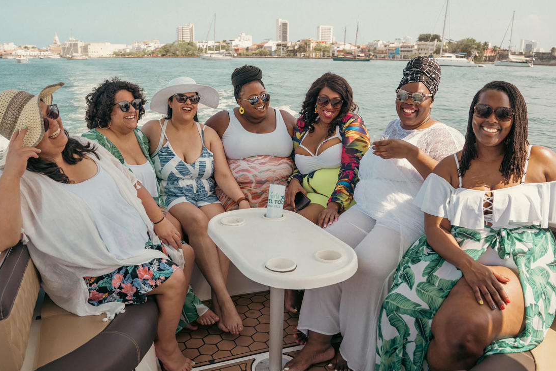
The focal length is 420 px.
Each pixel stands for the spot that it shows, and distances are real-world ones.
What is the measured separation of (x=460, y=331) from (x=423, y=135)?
38.5 inches

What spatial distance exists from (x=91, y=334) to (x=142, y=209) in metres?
0.57

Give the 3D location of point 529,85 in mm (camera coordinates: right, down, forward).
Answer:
(14224, -5690, 23362)

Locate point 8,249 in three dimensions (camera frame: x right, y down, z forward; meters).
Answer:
(-0.91, 0.22, 1.41)

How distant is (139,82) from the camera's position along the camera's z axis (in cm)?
1858

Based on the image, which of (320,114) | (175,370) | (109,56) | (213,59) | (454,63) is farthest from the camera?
(109,56)

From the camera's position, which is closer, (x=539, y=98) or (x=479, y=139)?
(x=479, y=139)

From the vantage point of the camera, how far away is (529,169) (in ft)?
5.15

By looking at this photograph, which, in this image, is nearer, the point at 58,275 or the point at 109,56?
the point at 58,275

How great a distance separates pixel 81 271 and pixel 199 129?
1.22 m

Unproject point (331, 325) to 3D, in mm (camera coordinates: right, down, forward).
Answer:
(246, 649, 1942)

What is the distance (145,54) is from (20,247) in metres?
61.4

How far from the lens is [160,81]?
20.0m

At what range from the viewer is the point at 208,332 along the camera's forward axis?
7.30 ft

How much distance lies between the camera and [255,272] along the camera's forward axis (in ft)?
4.87

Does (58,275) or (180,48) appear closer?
(58,275)

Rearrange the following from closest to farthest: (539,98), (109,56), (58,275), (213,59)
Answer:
1. (58,275)
2. (539,98)
3. (213,59)
4. (109,56)

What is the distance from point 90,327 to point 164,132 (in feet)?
4.26

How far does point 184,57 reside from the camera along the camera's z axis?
52.8 meters

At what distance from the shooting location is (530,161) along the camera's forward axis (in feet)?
5.17

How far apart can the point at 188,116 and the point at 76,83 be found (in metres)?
17.1

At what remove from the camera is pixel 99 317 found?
1597 mm

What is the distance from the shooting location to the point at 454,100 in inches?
702
